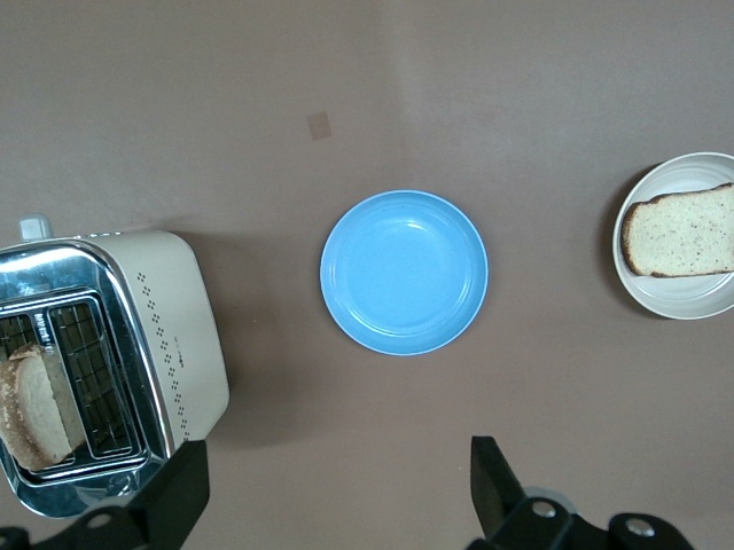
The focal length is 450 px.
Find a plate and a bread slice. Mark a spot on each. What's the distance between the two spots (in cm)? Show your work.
Plate: pixel (404, 260), depth ≈ 54.1 cm
Bread slice: pixel (677, 234), depth ≈ 52.7 cm
Difference in the image plane ≈ 32.8 cm
Depth difference = 54.1 - 52.7 = 1.4 cm
Straight-line distance = sqrt(difference in the image plane^2 + depth difference^2) = sqrt(32.8^2 + 1.4^2) = 32.8 cm
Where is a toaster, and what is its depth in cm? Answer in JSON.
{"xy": [116, 300], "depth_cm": 37.0}
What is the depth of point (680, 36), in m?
0.511
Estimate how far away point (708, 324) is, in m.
0.562
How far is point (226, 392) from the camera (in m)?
0.545
